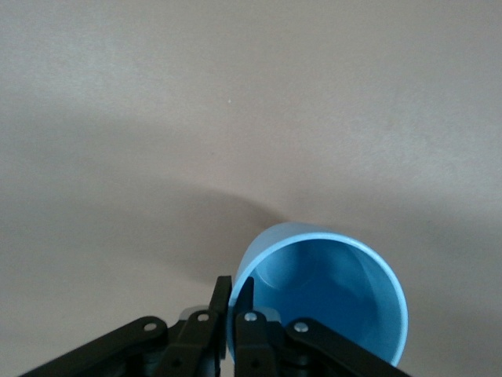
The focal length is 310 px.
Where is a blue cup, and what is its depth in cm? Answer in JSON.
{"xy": [314, 272], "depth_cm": 22.9}
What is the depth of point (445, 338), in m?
0.26
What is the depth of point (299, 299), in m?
0.22
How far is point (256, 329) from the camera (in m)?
0.11
